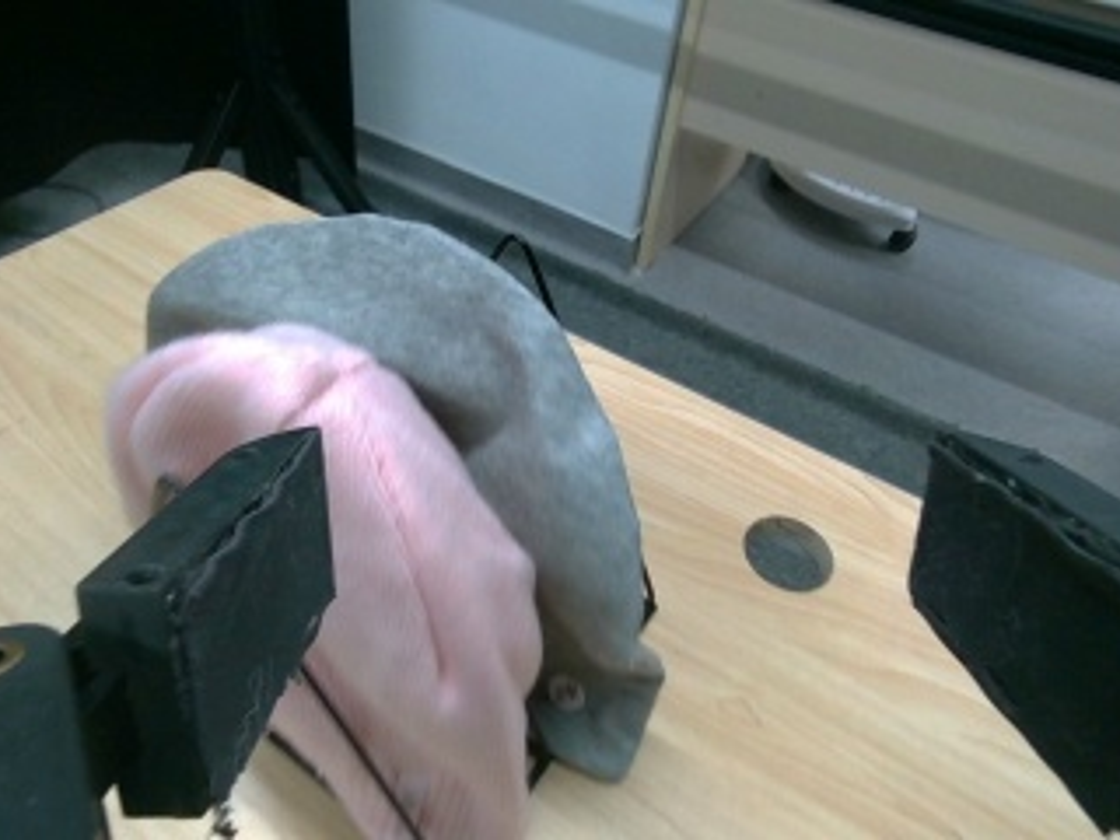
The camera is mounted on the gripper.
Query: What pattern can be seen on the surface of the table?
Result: The table has a light wood-grain pattern.
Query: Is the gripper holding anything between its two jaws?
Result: No, nothing is gripped
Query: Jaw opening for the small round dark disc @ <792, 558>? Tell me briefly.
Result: I'd put it at 49 millimetres.
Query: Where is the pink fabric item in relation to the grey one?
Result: The pink fabric item is in front of the grey one, partly covering it.
